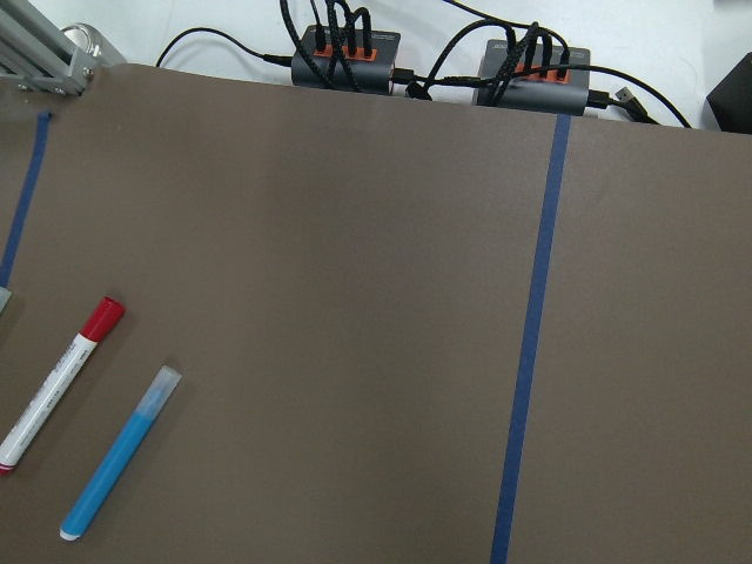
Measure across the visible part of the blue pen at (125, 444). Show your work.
Physical size ≈ 13.4 cm
Endpoints: (65, 540), (173, 370)
Size in the image = √((173 − 65)² + (540 − 370)²) = 201 px
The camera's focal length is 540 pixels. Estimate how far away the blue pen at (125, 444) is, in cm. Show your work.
Distance from the camera = focal length × physical size / size in the image = 540 × 13.4 / 201 = 36.0 cm
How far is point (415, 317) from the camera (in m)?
0.380
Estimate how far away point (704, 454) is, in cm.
34.4
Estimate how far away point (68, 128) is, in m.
0.437
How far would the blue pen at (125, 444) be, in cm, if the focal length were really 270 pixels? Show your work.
Distance from the camera = focal length × physical size / size in the image = 270 × 13.4 / 201 = 18.0 cm
